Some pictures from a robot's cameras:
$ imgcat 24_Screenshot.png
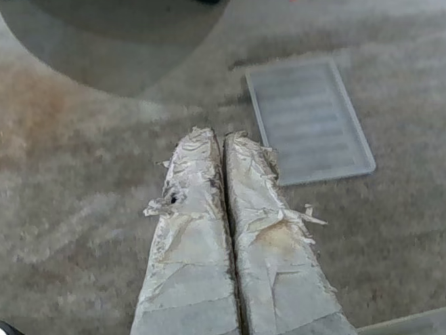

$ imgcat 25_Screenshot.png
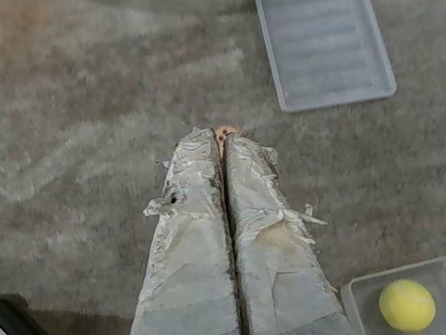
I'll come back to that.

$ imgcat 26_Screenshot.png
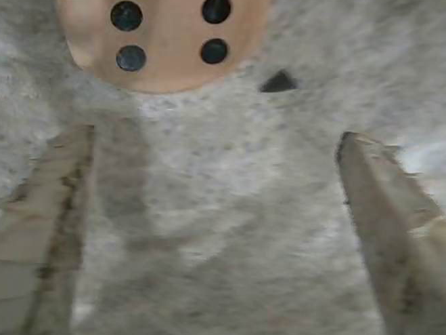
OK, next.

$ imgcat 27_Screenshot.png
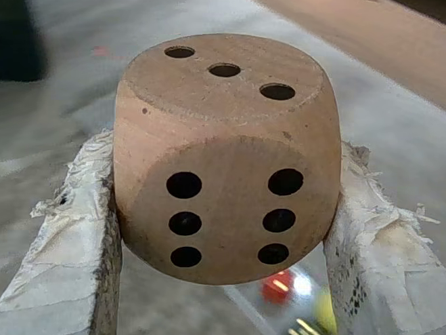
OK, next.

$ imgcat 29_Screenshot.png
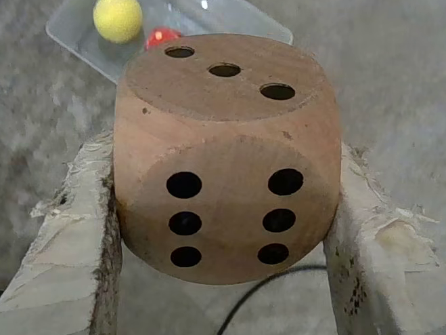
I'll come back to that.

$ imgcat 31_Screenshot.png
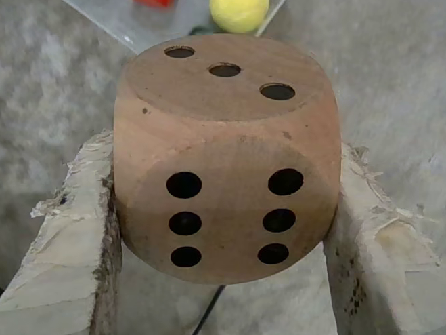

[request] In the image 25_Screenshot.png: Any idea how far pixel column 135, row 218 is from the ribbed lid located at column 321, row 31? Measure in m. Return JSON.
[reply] {"value_m": 0.428}
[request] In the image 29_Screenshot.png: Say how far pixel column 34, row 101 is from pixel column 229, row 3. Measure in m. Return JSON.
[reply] {"value_m": 0.301}
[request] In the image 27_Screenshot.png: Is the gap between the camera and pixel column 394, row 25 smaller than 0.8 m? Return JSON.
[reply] {"value": false}
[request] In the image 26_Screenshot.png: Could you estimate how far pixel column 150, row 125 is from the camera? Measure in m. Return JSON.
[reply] {"value_m": 0.179}
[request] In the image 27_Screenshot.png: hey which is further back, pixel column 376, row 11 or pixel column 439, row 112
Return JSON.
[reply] {"value": "pixel column 376, row 11"}
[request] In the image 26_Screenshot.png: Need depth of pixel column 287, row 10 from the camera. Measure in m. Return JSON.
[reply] {"value_m": 0.154}
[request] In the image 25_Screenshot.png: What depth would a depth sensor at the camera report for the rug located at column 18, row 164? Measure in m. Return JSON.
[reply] {"value_m": 0.660}
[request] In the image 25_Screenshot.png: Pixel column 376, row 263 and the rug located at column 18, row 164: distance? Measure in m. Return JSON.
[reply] {"value_m": 0.559}
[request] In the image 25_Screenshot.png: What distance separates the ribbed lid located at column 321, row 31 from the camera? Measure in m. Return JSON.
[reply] {"value_m": 0.732}
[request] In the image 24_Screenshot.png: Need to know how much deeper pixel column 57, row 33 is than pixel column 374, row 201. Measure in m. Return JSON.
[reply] {"value_m": 0.188}
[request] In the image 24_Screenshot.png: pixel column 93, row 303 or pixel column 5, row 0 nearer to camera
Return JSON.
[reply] {"value": "pixel column 93, row 303"}
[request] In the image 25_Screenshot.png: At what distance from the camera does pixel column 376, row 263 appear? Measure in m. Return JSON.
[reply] {"value_m": 0.638}
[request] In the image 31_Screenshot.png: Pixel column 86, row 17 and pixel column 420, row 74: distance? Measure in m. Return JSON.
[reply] {"value_m": 0.402}
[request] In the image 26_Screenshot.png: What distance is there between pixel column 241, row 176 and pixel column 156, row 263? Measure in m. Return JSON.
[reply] {"value_m": 0.080}
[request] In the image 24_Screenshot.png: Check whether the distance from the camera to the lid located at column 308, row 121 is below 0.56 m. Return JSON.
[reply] {"value": false}
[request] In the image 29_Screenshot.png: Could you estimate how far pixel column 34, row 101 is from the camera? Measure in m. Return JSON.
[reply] {"value_m": 0.596}
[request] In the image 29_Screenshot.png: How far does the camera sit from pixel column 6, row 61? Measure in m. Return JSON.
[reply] {"value_m": 0.600}
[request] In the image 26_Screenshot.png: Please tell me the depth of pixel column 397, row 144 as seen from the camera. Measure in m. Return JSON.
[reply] {"value_m": 0.213}
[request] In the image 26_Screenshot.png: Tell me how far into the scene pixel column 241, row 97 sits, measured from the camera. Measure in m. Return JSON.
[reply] {"value_m": 0.177}
